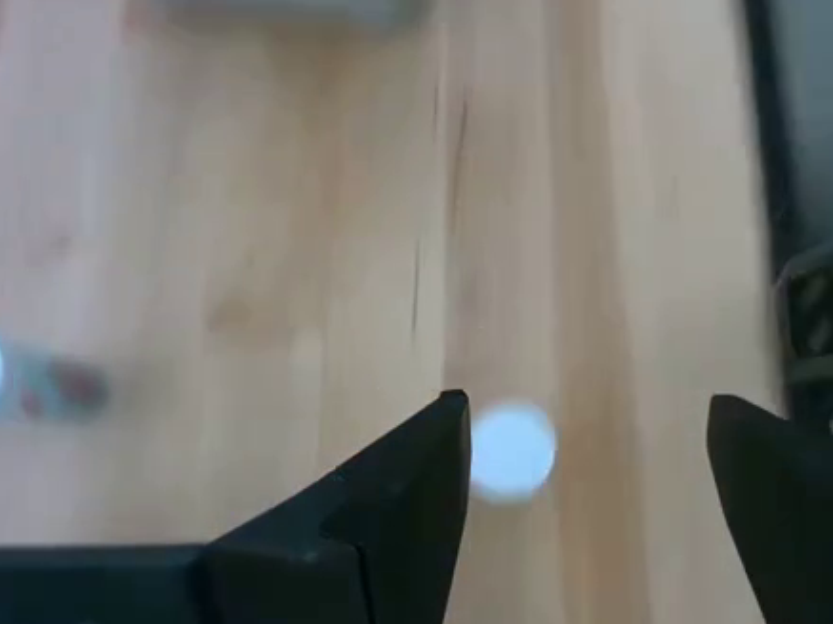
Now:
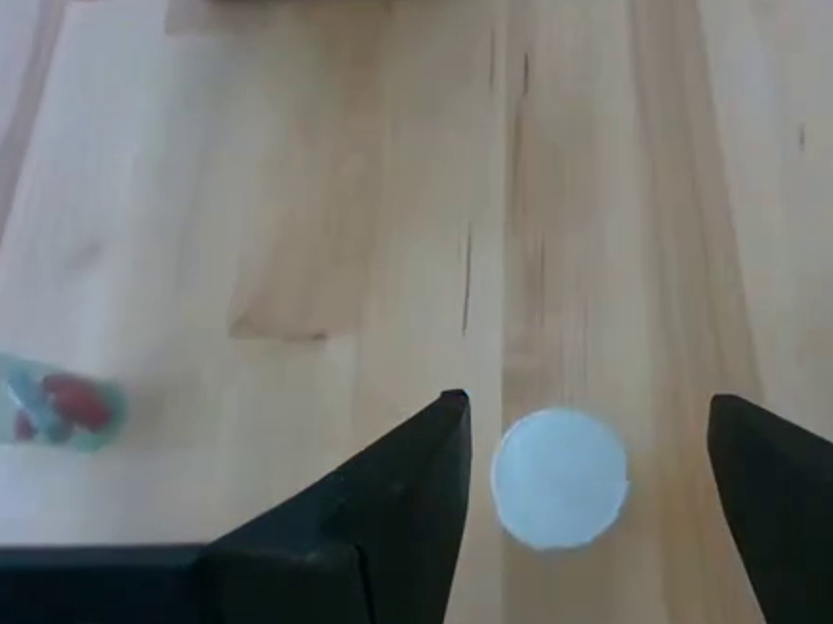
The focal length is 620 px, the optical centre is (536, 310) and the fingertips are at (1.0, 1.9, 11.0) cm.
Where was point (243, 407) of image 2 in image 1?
[222, 389]
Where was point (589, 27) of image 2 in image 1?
[516, 83]
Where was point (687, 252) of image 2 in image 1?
[586, 278]
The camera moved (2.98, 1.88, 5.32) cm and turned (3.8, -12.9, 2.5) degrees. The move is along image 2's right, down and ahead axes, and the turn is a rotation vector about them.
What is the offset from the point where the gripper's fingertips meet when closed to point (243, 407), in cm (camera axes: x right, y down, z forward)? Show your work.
Same point in image 1: (222, 389)
Lens distortion: small
Corrected for the turn = (222, 389) rotated by (-3.8, 12.9, -2.5) degrees = (384, 433)
Shift in x = 384 - 243 = 141 px
Pixels from centre = 384 - 536 = -152 px
Depth = (focal length * move right - pixels from centre * move ahead) / shift = (620 * 2.98 - (-152) * 5.32) / 141 = (1847.6 - (-808.64)) / 141 = 2656.24 / 141 = 18.8 cm
Right of the camera = (x - centre x) * depth / focal length = (243 - 536) * 18.8 / 620 = -8.9 cm
Down from the camera = (y - centre y) * depth / focal length = (407 - 310) * 18.8 / 620 = 2.9 cm
From the fingertips = (right, down, depth) - fingertips = (-8.9, 2.9, 18.8) - (1.0, 1.9, 11.0) = (-9.9, 1.0, 7.8) cm
Would the fingertips close on that exact spot? no
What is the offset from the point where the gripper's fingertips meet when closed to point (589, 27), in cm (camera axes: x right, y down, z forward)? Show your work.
Same point in image 1: (516, 83)
Lens distortion: small
Corrected for the turn = (516, 83) rotated by (-3.8, 12.9, -2.5) degrees = (647, 123)
Shift in y = 123 - 27 = 96 px
Pixels from centre = 123 - 310 = -187 px
Depth = (focal length * move down - pixels from centre * move ahead) / shift = (620 * 1.88 - (-187) * 5.32) / 96 = (1165.6 - (-994.84)) / 96 = 2160.44 / 96 = 22.5 cm
Right of the camera = (x - centre x) * depth / focal length = (589 - 536) * 22.5 / 620 = 1.9 cm
Down from the camera = (y - centre y) * depth / focal length = (27 - 310) * 22.5 / 620 = -10.3 cm
From the fingertips = (right, down, depth) - fingertips = (1.9, -10.3, 22.5) - (1.0, 1.9, 11.0) = (0.9, -12.2, 11.5) cm
Would the fingertips close on that exact spot? no
